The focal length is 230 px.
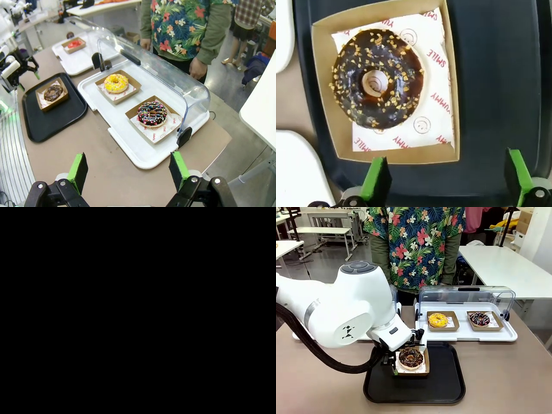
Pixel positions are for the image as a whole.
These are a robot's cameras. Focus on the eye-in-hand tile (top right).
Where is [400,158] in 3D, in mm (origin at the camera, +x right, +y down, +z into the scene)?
(-15, 61, 253)

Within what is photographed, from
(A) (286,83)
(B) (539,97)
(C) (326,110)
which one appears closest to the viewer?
(B) (539,97)

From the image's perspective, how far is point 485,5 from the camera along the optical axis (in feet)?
0.656

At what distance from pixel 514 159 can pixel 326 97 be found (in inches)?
7.64

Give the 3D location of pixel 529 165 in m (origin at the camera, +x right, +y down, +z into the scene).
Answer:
(0.130, 0.072, 0.233)

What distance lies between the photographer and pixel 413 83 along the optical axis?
0.212 metres

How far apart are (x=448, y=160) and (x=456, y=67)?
0.320ft

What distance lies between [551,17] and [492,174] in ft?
0.593

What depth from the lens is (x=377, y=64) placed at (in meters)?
0.212

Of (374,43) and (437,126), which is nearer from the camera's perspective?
(374,43)

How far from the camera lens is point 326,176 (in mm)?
304

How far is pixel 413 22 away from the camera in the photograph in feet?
0.700

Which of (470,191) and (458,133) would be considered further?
(470,191)

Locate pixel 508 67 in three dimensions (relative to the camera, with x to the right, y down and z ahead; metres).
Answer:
(0.092, -0.034, 0.211)

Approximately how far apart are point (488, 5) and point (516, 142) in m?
0.144

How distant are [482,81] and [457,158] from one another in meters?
0.084

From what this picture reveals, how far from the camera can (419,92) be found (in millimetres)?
217

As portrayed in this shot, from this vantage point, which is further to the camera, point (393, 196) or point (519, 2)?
point (393, 196)

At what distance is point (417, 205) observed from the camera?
0.895 feet

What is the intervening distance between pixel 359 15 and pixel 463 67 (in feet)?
0.380

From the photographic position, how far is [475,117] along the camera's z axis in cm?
23.3

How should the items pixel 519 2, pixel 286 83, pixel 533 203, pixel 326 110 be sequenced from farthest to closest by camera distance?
1. pixel 286 83
2. pixel 326 110
3. pixel 519 2
4. pixel 533 203

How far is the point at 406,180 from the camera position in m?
0.278
